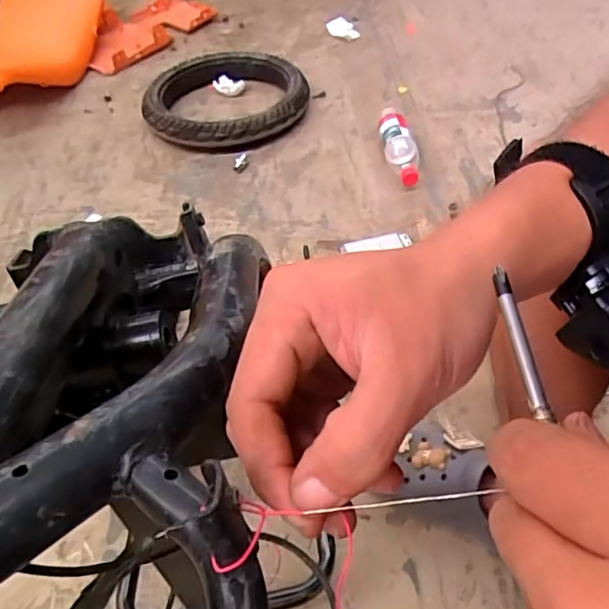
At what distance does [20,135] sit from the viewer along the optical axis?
4.069 feet

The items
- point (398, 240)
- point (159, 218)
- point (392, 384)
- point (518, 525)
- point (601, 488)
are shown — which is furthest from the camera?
point (159, 218)

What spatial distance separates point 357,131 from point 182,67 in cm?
43.9

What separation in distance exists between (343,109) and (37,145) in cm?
65.6

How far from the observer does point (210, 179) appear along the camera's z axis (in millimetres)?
1127

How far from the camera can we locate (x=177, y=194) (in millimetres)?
1110

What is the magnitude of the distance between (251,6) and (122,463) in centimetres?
171.3

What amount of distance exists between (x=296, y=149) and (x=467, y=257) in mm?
1016

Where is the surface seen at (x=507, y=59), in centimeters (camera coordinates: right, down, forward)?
(49.7, -59.7, 134.1)

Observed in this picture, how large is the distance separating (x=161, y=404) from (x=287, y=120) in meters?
1.057

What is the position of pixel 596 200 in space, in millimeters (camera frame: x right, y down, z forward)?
(124, -44, 229)

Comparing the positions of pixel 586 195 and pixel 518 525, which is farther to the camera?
pixel 586 195

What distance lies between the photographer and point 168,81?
1.287 metres

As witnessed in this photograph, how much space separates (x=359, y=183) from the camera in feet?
3.519

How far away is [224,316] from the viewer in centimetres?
24.4

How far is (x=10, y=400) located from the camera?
0.219m

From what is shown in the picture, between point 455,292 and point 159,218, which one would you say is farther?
point 159,218

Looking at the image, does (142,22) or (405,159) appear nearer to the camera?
(405,159)

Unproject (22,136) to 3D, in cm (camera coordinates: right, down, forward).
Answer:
(-59.9, -35.8, 123.5)

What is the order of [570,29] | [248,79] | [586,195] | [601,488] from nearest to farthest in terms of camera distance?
[601,488], [586,195], [248,79], [570,29]

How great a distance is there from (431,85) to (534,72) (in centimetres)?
26.3

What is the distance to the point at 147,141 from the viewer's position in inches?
47.10

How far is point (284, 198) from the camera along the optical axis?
3.456 ft
